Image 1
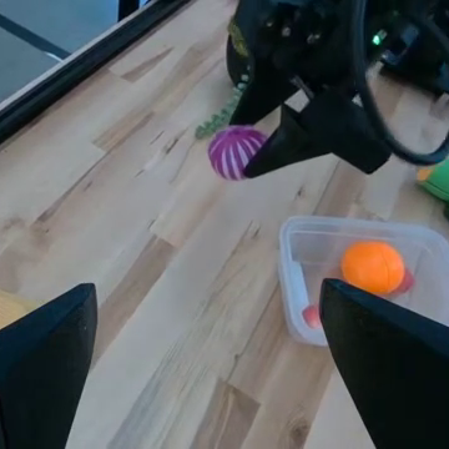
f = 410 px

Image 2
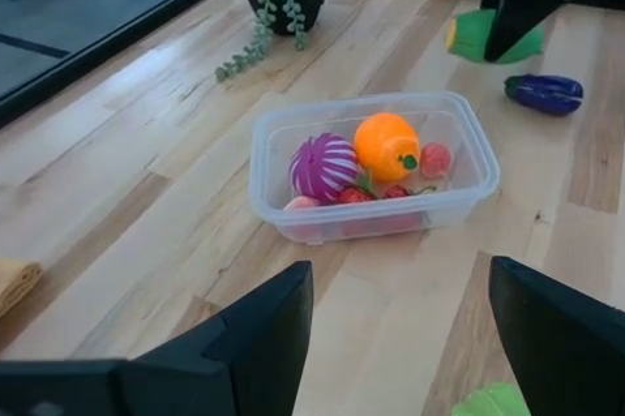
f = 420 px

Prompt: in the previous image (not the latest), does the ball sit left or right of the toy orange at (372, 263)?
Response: Left.

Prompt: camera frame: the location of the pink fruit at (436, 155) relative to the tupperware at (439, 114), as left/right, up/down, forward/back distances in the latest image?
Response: 3 mm to the left / 35 mm down / 2 mm back.

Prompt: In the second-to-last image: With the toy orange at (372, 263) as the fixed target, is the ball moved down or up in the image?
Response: Down.

